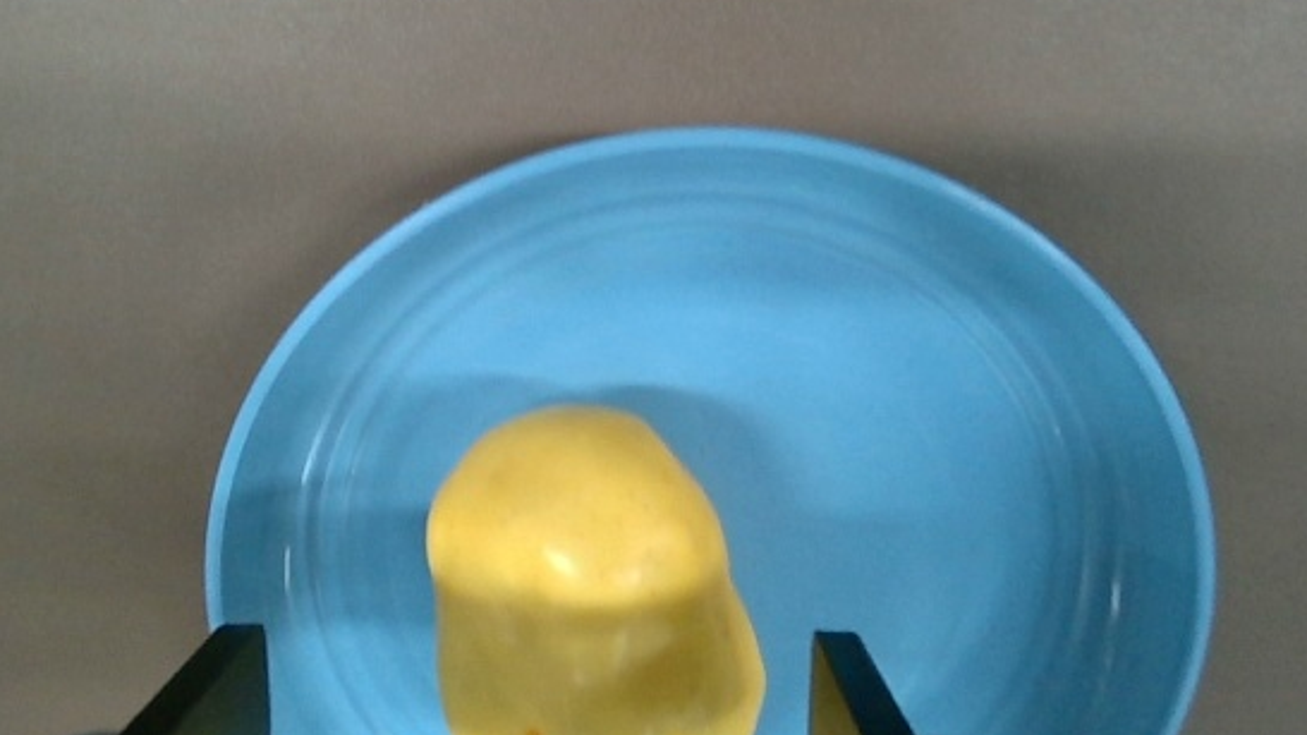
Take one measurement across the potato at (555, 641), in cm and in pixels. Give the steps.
Actual size ≈ 5.7 cm
Endpoints: (436, 653), (750, 623)
Apparent size = √((750 - 436)² + (653 - 623)²) = 315 px
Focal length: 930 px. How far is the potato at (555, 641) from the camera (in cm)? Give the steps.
Distance = focal length · actual size / apparent size = 930 · 5.7 / 315 = 16.8 cm
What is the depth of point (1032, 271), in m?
0.17
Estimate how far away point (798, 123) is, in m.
0.18
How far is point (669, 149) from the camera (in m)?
0.16
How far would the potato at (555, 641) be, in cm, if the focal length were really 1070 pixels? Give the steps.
Distance = focal length · actual size / apparent size = 1070 · 5.7 / 315 = 19.4 cm
